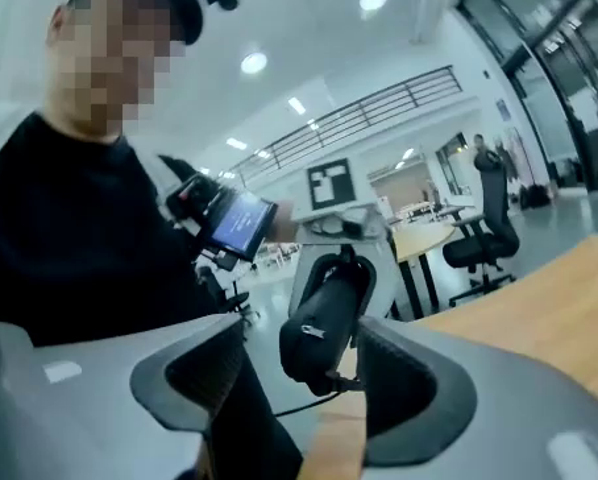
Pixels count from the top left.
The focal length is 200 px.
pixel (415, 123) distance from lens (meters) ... 3.29
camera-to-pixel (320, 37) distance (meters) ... 2.68
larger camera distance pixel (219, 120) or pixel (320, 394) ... pixel (219, 120)
